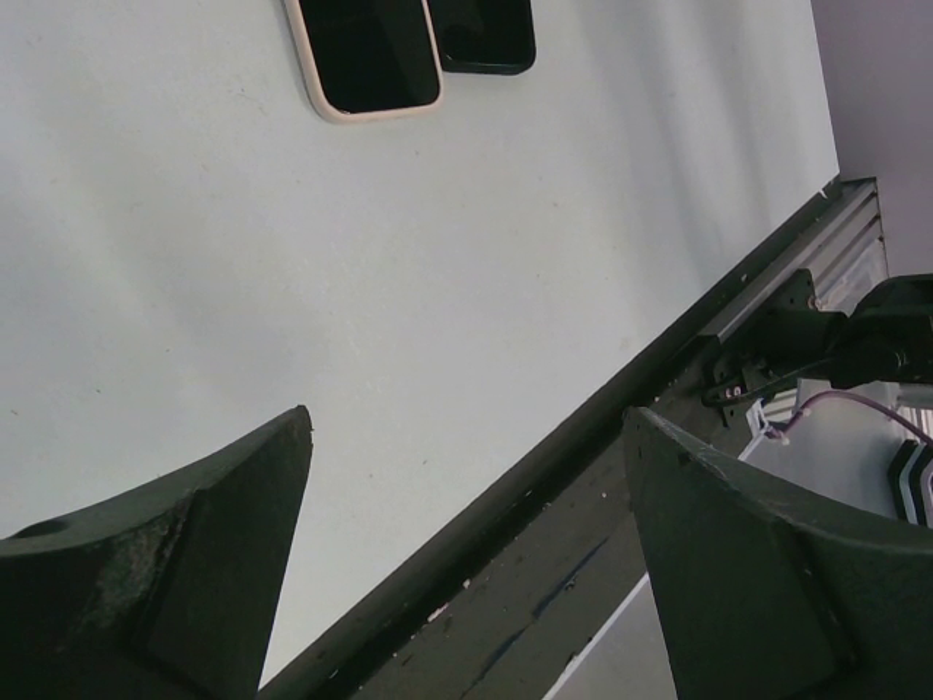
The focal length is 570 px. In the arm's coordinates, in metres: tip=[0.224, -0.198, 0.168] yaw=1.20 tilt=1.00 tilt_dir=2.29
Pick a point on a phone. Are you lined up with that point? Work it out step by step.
Phone: at (368, 51)
Going straight down, the gripper lands at: (281, 382)
Offset right in the image ≈ 0.042 m
Offset up in the image ≈ 0.167 m
Image right, in the arm's axes = (cos(yaw), sin(yaw)) = (cos(1.20), sin(1.20)) = (0.362, 0.932)
Image up, in the arm's axes = (-sin(yaw), cos(yaw)) = (-0.932, 0.362)
Move = offset right · image right + offset up · image up = 0.042 · (0.362, 0.932) + 0.167 · (-0.932, 0.362) = (-0.140, 0.100) m
Target = tip + move = (0.224, -0.198) + (-0.140, 0.100) = (0.084, -0.098) m
Length of the move = √((-0.140)² + 0.100²) = 0.172 m
Lined up (within 0.02 m)? 0.172 ≥ 0.02, so no
